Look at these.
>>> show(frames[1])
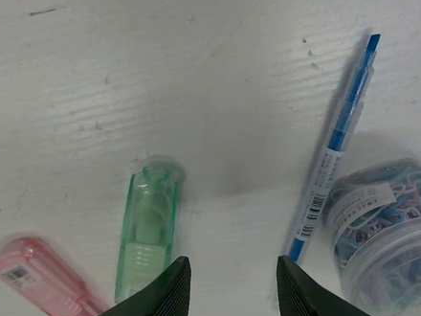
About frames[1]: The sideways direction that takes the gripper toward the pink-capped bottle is left.
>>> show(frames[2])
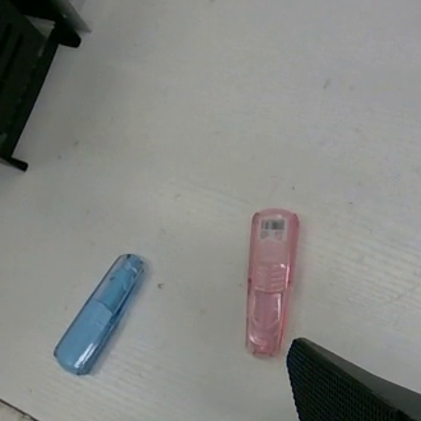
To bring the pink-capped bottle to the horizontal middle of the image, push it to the left.
